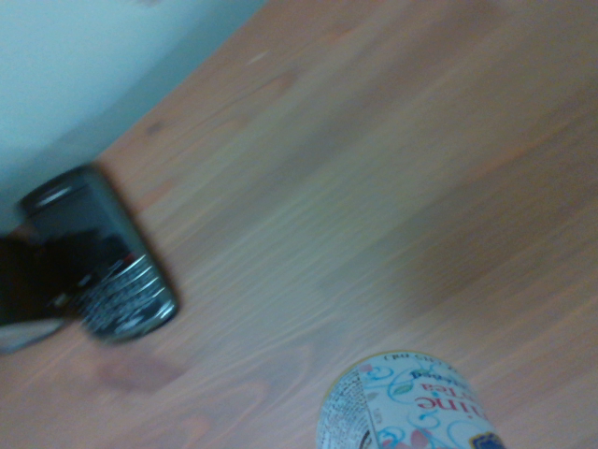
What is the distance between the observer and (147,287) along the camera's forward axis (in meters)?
0.361

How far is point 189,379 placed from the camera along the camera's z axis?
1.160 ft

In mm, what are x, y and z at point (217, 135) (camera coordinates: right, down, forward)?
(-50, -55, 346)

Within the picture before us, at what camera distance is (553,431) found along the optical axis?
0.988 ft

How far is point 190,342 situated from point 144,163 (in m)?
0.117

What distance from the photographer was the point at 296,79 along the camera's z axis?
331 mm

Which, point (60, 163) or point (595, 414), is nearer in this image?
point (595, 414)

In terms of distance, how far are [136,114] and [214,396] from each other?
24.1cm

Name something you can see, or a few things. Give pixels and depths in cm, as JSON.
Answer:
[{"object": "dark phone", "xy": [98, 253], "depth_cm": 36.8}]

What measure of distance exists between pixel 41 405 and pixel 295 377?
0.581ft

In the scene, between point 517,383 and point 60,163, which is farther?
point 60,163

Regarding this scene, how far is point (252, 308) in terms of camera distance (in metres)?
0.344

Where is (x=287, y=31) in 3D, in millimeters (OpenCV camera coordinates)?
(-7, -113, 332)

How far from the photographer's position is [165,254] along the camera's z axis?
358mm

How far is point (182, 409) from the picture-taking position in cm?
35.4

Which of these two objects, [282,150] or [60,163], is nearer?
[282,150]

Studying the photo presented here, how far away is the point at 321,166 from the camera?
1.081 feet

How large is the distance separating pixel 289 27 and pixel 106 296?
8.03 inches
